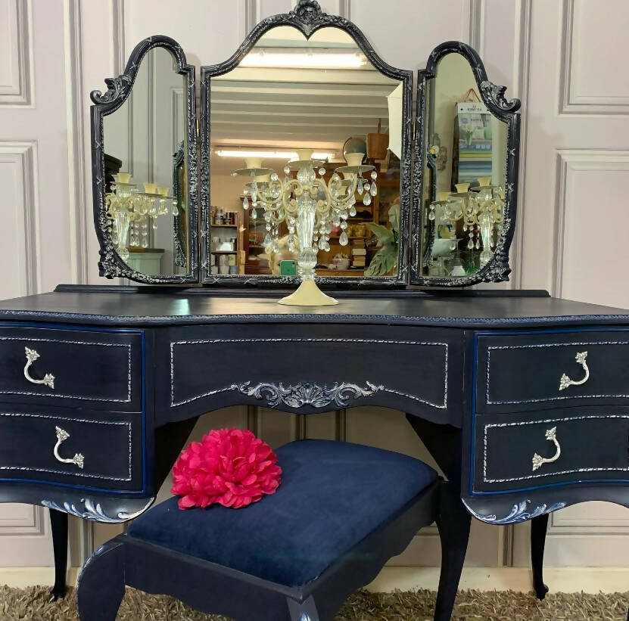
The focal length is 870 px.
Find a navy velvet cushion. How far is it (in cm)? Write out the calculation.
Position in the image: (294, 513)
Endpoints: (131, 535), (435, 472)
Span in the image = √((435 − 131)² + (535 − 472)²) = 310 px
Physical span ≈ 47.0 cm
Depth = focal length × physical span ÷ span in the image = 870 × 47.0 ÷ 310 = 131.9 cm
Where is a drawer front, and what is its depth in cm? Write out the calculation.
Position in the image: (310, 367)
Endpoints: (163, 367), (460, 370)
Span in the image = √((460 − 163)² + (370 − 367)²) = 297 px
Physical span ≈ 50.0 cm
Depth = focal length × physical span ÷ span in the image = 870 × 50.0 ÷ 297 = 146.5 cm
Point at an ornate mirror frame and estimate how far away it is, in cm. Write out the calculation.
Position in the image: (424, 159)
Endpoints: (465, 286), (467, 45)
Span in the image = √((467 − 465)² + (286 − 45)²) = 241 px
Physical span ≈ 49.0 cm
Depth = focal length × physical span ÷ span in the image = 870 × 49.0 ÷ 241 = 176.9 cm
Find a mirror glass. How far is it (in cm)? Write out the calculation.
Position in the image: (305, 160)
Endpoints: (303, 271), (305, 38)
Span in the image = √((305 − 303)² + (271 − 38)²) = 233 px
Physical span ≈ 47.9 cm
Depth = focal length × physical span ÷ span in the image = 870 × 47.9 ÷ 233 = 178.9 cm
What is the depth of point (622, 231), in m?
1.898
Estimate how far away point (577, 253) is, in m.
1.900
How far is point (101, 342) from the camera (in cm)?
143.1
